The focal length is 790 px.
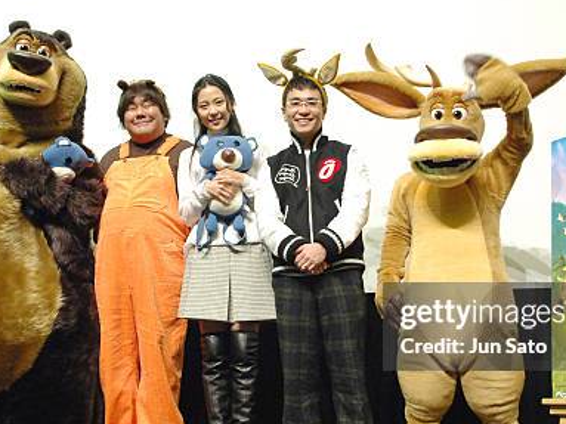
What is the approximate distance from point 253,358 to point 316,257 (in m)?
0.40

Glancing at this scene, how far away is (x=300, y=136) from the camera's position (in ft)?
7.86

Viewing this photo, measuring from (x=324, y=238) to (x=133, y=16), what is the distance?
1500 millimetres

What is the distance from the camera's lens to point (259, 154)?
2.53 metres

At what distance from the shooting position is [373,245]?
292 cm

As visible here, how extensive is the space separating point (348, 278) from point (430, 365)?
34 cm

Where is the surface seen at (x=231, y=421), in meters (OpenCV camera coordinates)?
(-0.15, 0.63, 2.37)

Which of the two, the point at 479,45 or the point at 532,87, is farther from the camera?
the point at 479,45

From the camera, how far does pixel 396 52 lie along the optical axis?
2920mm

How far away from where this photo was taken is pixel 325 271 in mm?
2267

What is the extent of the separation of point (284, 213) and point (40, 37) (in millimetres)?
1087

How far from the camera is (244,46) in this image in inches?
121

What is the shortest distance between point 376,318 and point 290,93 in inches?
31.8

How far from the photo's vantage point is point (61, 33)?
9.17 feet

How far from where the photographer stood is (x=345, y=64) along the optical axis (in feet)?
9.63

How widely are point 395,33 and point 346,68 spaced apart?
0.22 m

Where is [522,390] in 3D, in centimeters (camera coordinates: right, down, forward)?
(72, 54, 235)

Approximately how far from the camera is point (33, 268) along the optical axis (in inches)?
101

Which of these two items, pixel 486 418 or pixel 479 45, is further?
pixel 479 45

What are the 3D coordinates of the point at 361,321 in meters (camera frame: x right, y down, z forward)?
(0.23, 0.31, 2.27)

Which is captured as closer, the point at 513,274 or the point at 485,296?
the point at 485,296
